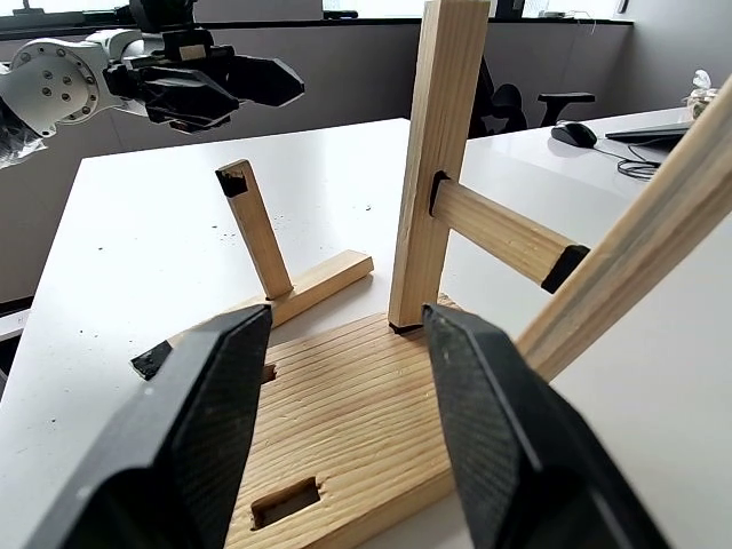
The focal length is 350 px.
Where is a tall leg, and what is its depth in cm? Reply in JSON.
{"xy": [453, 23], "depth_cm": 18.6}
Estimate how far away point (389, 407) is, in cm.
21.6
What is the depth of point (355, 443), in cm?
19.9
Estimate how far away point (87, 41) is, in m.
0.265
